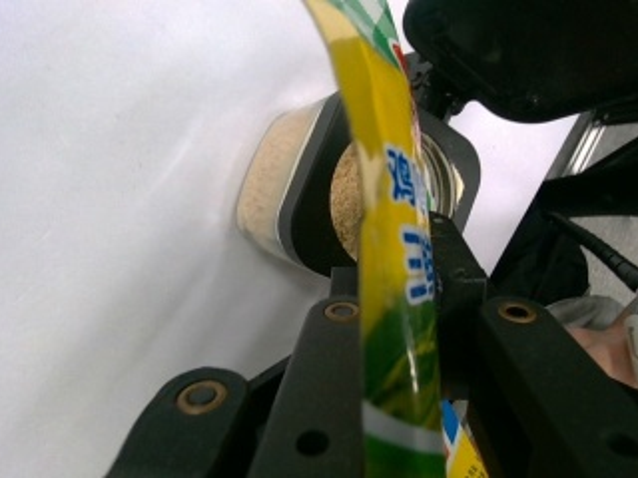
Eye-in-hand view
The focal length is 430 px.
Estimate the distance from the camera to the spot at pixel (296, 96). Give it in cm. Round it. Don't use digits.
Twenty-three centimetres.

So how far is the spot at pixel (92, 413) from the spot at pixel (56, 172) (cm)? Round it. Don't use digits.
Eleven centimetres.

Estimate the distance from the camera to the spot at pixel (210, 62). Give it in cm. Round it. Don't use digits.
Twenty-one centimetres.

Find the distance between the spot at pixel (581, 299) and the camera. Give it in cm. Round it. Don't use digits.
Thirty-eight centimetres.

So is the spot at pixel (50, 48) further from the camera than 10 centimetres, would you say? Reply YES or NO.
YES.

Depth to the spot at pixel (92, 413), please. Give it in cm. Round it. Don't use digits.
Twenty-one centimetres.

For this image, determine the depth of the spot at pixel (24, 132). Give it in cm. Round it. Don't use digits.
Eighteen centimetres.

